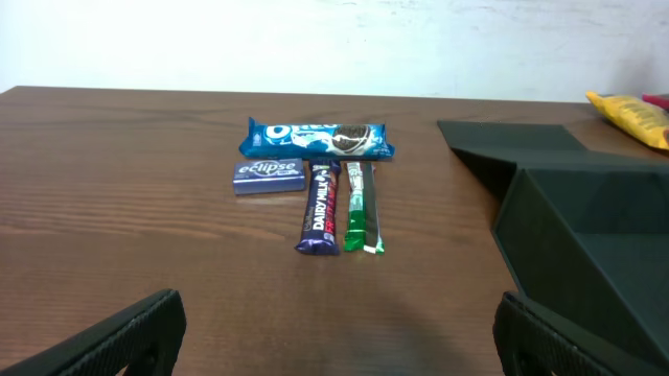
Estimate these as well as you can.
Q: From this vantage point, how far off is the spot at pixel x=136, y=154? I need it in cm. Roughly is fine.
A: Approximately 45 centimetres.
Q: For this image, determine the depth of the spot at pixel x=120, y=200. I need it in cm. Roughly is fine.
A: Approximately 37 centimetres.
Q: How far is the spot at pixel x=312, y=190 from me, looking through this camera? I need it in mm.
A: Approximately 361 millimetres.
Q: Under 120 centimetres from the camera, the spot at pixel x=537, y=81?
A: Yes.
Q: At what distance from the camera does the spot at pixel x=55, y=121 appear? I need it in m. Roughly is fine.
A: Approximately 0.51 metres.
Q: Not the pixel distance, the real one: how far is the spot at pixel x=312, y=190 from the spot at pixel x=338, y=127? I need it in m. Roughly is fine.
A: Approximately 0.10 metres.
